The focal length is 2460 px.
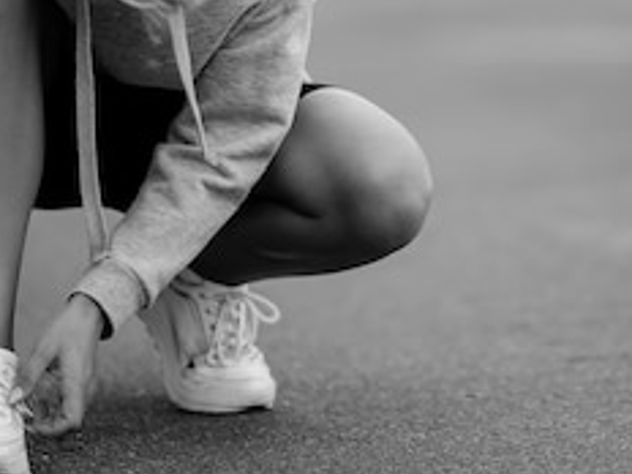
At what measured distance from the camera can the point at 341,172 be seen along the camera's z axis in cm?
379

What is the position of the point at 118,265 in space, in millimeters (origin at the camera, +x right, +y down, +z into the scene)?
(-284, 41, 3586)

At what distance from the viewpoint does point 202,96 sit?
12.2 ft

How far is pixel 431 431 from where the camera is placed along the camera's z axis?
3814mm

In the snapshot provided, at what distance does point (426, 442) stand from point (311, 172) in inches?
17.7

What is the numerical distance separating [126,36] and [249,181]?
281 mm

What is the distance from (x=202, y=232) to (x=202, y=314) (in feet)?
1.07

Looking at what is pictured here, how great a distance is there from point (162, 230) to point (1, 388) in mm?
360

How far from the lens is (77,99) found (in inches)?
144

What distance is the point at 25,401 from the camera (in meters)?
3.57

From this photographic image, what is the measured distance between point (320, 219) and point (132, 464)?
20.0 inches

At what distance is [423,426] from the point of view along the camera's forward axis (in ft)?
12.7

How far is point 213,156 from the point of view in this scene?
3.67 metres

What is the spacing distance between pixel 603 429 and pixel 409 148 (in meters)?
0.53

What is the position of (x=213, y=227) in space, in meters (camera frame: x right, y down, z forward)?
(-0.15, -0.01, 3.68)

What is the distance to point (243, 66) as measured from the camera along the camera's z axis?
12.1 feet

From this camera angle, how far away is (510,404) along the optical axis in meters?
4.02

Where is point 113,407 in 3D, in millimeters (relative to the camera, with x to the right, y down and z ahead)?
(-331, 278, 4079)
